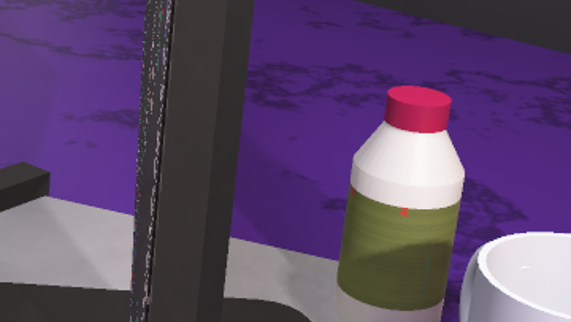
which one is more distant the bottle located at 400,219 or the point at 252,232 -> the point at 252,232
which one is more distant the point at 410,251 or the block located at 8,187 -> the block located at 8,187
What's the z-distance of the point at 387,205 from the camera? No need to be exact. -> roughly 66 centimeters
Looking at this photo, what's the depth of the point at 441,161? No need to be exact. -> roughly 66 centimeters
camera to the point at 308,289 distance pls
No need to be exact. -> roughly 72 centimeters
how far the point at 438,199 from the block located at 8,187
No need to be exact. -> roughly 25 centimeters
